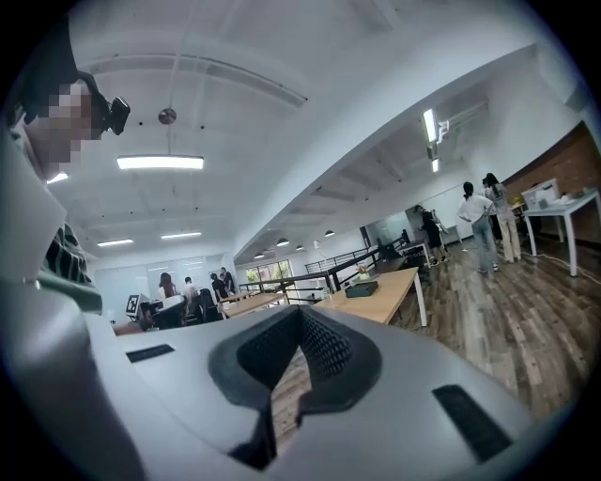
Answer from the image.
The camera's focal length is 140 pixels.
**Question:** Which lies at the greater depth: the spot at pixel (408,248) or the spot at pixel (239,246)? Use a full sentence.
**Answer:** Ranking the spot at pixel (408,248) and the spot at pixel (239,246) by depth, the farther comes out as the spot at pixel (239,246).

**Question:** At what distance from the camera does the spot at pixel (238,215) appear, in m? A rough figure will do. Use a full sentence.
**Answer:** The estimated depth of the spot at pixel (238,215) from the camera is 4.4 metres.

**Question:** Taking 3 metres as the threshold, is the spot at pixel (192,271) beyond it from the camera?
**Answer:** Yes

